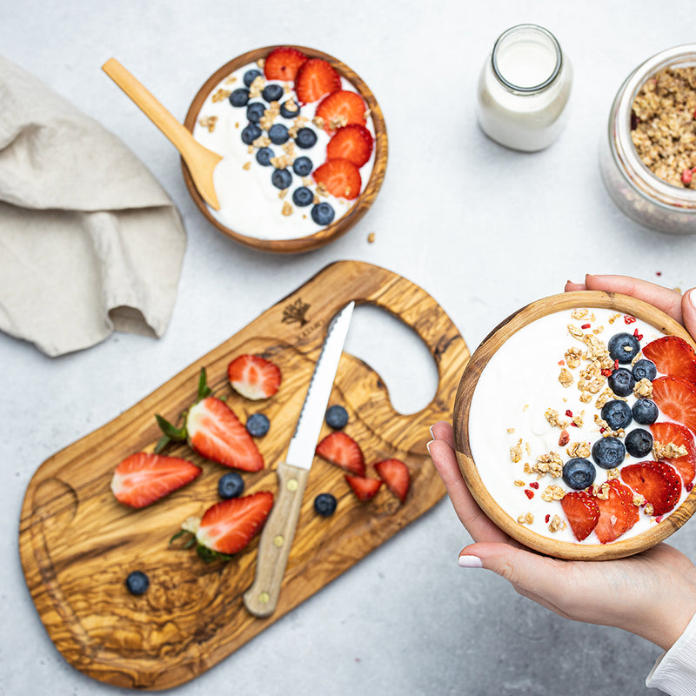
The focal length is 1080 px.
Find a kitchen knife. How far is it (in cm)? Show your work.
Location: (296, 474)
Edge pixels: (254, 615), (351, 302)
Size in pixels = sqrt((351 - 254)**2 + (615 - 302)**2) = 328 px
Physical size ~ 21.2 cm
Distance from the camera = focal length * physical size / size in pixels = 1080 * 21.2 / 328 = 69.8 cm
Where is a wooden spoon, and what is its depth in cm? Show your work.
Location: (171, 130)
Edge pixels: (110, 58), (218, 210)
Size in pixels = sqrt((218 - 110)**2 + (210 - 58)**2) = 186 px
Physical size ~ 12.0 cm
Distance from the camera = focal length * physical size / size in pixels = 1080 * 12.0 / 186 = 69.7 cm
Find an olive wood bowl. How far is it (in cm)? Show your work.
Location: (357, 204)
Edge pixels: (238, 56), (341, 235)
Size in pixels = sqrt((341 - 238)**2 + (235 - 56)**2) = 207 px
Physical size ~ 13.5 cm
Distance from the camera = focal length * physical size / size in pixels = 1080 * 13.5 / 207 = 70.4 cm
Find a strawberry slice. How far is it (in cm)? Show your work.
Location: (150, 478)
Edge pixels: (111, 487), (198, 466)
Size in pixels = sqrt((198 - 111)**2 + (487 - 466)**2) = 89 px
Physical size ~ 5.8 cm
Distance from the camera = focal length * physical size / size in pixels = 1080 * 5.8 / 89 = 70.4 cm
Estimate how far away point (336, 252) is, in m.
0.75
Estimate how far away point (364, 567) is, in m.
0.72
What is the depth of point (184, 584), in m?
0.71
